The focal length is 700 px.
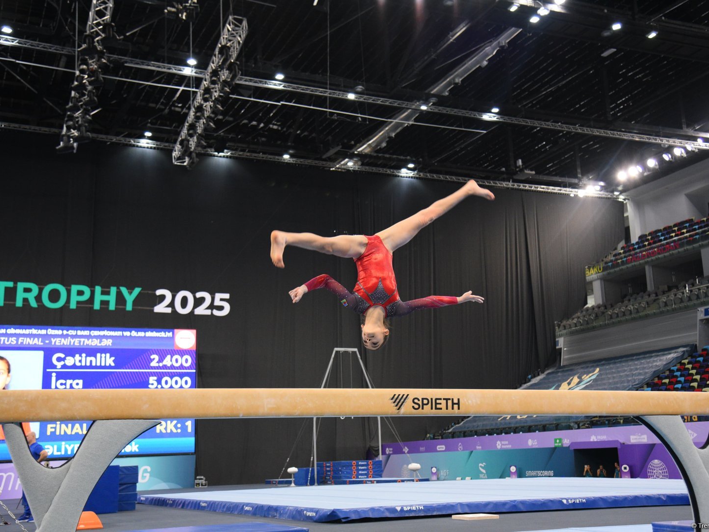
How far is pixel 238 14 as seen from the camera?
38.2 ft

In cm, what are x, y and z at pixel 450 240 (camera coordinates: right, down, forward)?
(238, -64, 1739)

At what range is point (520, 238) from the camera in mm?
18007

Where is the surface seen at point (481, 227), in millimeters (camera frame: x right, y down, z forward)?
(3238, -971, 17794)

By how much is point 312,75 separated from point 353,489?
26.2ft

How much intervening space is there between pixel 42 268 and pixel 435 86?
8.66 meters

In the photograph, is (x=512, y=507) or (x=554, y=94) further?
(x=554, y=94)

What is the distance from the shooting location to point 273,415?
290 centimetres

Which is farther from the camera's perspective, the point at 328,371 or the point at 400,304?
the point at 328,371

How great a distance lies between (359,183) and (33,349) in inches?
321

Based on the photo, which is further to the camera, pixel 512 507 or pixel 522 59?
pixel 522 59

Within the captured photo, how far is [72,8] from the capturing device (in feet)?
36.4

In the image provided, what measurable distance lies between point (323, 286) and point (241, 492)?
2850 mm

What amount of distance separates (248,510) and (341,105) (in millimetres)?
10516

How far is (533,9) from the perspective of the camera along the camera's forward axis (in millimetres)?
10321

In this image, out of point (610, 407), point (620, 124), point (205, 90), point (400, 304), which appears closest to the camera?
point (610, 407)

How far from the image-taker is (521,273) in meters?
17.7

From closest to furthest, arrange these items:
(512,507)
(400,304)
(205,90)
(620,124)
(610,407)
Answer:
(610,407)
(512,507)
(400,304)
(205,90)
(620,124)

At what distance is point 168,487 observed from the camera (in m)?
13.4

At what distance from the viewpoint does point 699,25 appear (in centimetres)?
1119

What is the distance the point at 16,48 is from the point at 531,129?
1056 cm

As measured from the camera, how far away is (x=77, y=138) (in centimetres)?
1200

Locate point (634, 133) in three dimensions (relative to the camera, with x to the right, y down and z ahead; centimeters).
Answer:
(592, -279, 1476)
